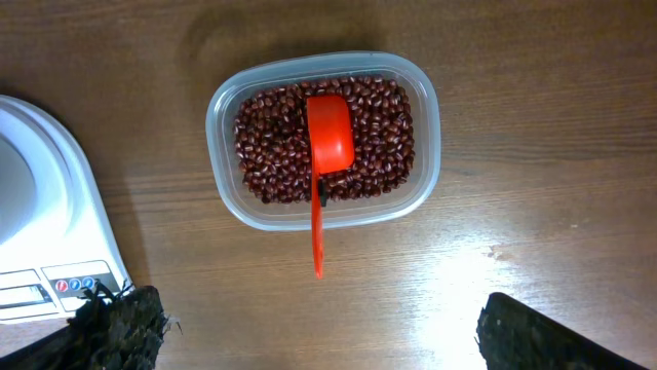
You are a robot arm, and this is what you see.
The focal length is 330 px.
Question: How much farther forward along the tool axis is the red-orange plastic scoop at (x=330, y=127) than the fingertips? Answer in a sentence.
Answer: Looking down the gripper's axis, the fingertips are behind the red-orange plastic scoop at (x=330, y=127) by 155 millimetres.

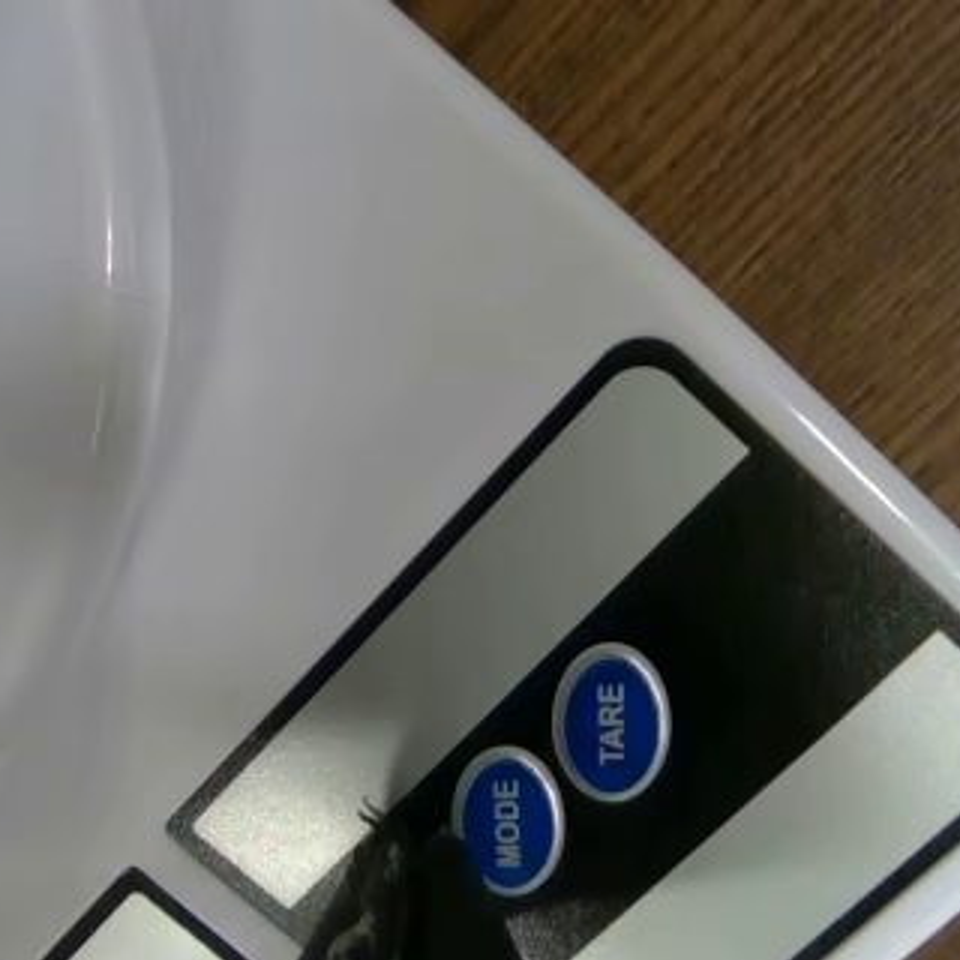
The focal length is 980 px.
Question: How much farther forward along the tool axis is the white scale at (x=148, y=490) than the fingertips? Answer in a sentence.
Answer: Looking down the gripper's axis, the fingertips are behind the white scale at (x=148, y=490) by 13 millimetres.

